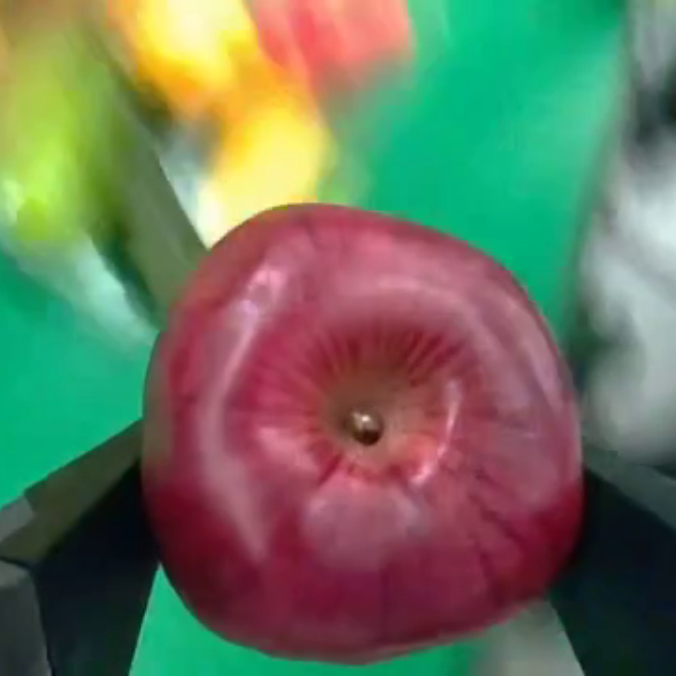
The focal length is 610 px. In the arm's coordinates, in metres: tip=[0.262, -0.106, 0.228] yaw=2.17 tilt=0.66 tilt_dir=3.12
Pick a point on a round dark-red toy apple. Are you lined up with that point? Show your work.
Round dark-red toy apple: at (363, 432)
Going straight down, the gripper lands at: (347, 449)
Gap right in the image ≈ -0.015 m (as if seen from straight overhead; perspective puts the point's pixel right of the landing spot)
Gap up in the image ≈ 0.002 m
Image right, in the arm's axes = (cos(yaw), sin(yaw)) = (cos(2.17), sin(2.17)) = (-0.564, 0.826)
Image up, in the arm's axes = (-sin(yaw), cos(yaw)) = (-0.826, -0.564)
Move = gap right × image right + gap up × image up = -0.015 × (-0.564, 0.826) + 0.002 × (-0.826, -0.564) = (0.007, -0.014) m
New position = tip + move = (0.262, -0.106) + (0.007, -0.014) = (0.269, -0.120) m
Length of the move = √(0.007² + (-0.014)²) = 0.016 m
Lined up (within 0.02 m)? 0.016 < 0.02, so yes
